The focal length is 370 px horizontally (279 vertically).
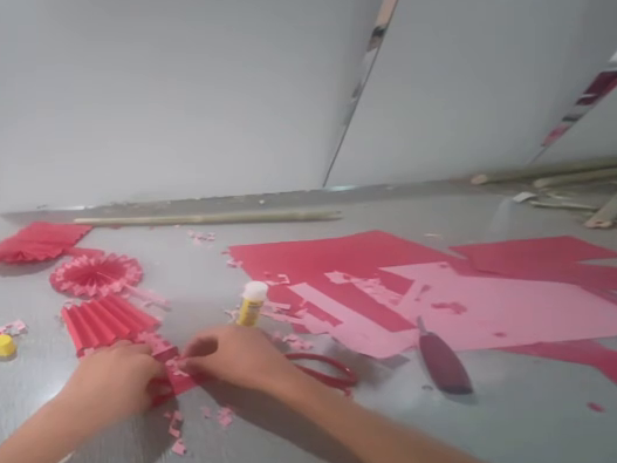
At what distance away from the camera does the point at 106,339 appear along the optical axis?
0.393 meters

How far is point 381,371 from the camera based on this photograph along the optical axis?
0.465 metres

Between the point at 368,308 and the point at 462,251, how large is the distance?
0.306 m

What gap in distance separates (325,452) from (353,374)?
127 mm

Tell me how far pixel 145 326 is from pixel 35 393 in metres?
0.176

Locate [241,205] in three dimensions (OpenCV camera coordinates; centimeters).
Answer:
(-14.0, -8.6, 95.0)

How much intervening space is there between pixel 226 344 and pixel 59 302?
278mm

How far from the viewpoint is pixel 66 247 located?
605 mm

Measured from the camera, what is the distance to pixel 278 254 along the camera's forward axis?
0.724 m

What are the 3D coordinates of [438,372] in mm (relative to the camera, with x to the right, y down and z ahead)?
(129, 197, 471)

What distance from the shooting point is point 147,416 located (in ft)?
1.006

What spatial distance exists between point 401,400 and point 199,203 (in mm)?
697

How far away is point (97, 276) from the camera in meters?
0.523

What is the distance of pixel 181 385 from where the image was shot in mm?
361

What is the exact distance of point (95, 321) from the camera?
0.422 m

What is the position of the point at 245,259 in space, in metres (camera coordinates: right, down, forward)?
(-0.092, 0.058, 0.683)

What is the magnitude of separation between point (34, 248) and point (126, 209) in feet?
1.009

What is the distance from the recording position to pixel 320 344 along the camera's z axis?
1.600ft
